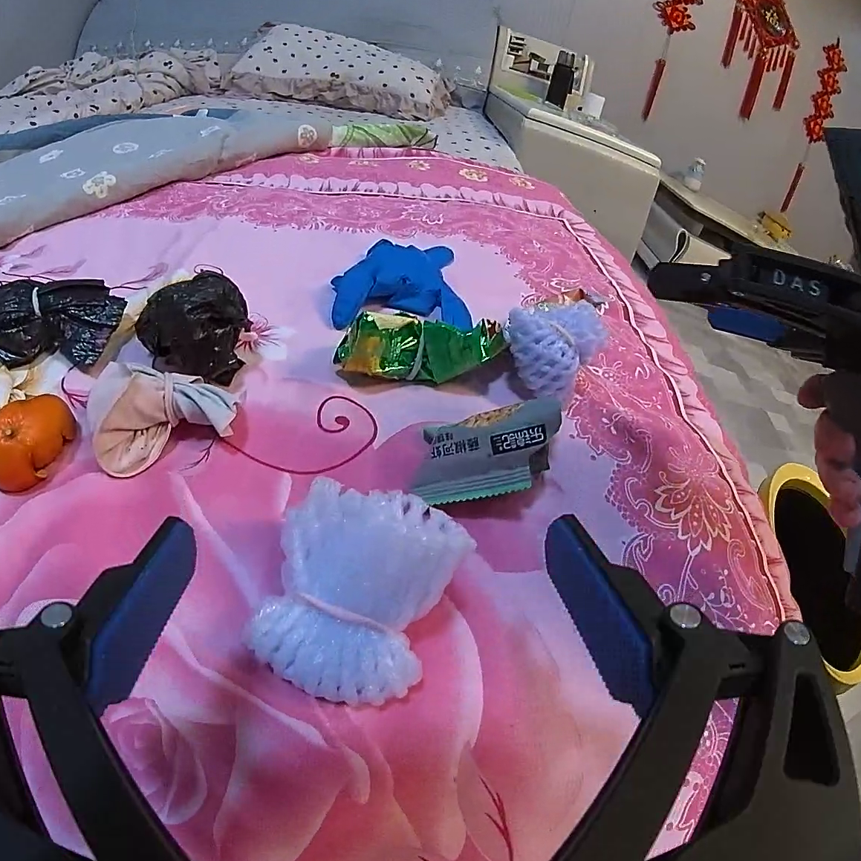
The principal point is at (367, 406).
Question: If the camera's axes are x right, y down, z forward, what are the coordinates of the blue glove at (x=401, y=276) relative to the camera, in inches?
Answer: (0.9, -3.5, 13.5)

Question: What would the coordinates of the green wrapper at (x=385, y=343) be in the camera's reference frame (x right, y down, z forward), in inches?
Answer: (0.3, -1.1, 10.4)

